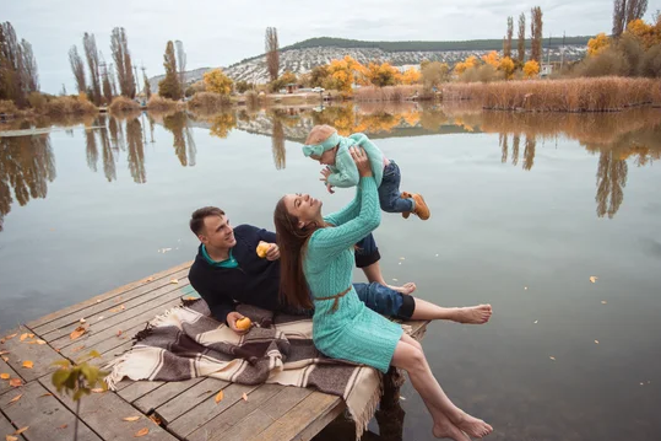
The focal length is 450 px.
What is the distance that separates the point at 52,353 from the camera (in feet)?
9.92

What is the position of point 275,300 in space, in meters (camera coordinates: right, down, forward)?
(-0.38, 0.55, 3.14)

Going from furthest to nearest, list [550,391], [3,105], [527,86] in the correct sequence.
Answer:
[3,105] → [527,86] → [550,391]

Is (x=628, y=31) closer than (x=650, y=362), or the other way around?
(x=650, y=362)

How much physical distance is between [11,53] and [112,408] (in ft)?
171

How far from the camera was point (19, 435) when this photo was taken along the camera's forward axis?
2.28m

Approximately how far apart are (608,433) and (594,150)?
9744mm

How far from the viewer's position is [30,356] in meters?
2.99

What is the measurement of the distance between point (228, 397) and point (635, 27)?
130ft

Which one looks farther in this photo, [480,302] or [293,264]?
[480,302]

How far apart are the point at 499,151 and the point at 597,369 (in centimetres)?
898

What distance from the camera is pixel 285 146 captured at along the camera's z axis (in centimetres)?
1384

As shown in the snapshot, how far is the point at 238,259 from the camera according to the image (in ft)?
10.2

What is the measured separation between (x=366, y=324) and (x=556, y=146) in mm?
10883

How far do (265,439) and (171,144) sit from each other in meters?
15.6

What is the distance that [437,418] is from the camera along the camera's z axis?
8.16 ft

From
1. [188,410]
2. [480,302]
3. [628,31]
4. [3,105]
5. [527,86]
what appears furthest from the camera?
[3,105]

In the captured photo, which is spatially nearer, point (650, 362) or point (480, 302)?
point (650, 362)

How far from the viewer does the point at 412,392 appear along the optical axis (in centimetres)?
318

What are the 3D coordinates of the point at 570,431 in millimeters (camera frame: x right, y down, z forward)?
(1401, 1229, 2632)

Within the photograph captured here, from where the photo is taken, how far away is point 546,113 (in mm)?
19653

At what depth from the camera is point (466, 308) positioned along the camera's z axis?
299cm

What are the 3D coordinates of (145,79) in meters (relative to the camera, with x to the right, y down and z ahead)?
(-26.41, -20.14, 64.65)
